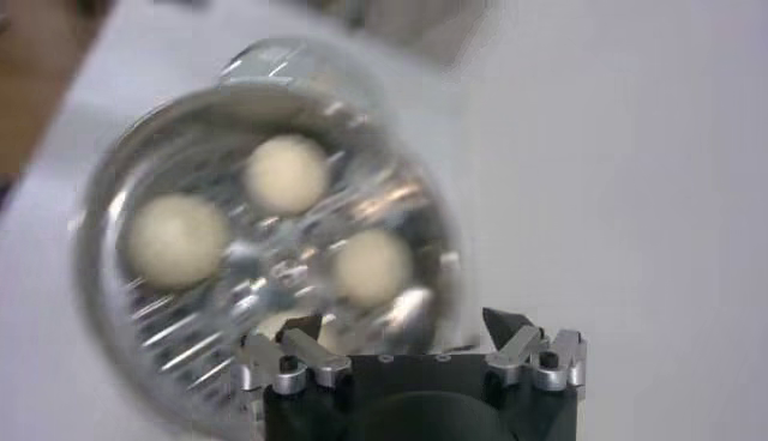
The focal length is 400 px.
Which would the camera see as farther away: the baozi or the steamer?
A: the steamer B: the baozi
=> B
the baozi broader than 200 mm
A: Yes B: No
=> B
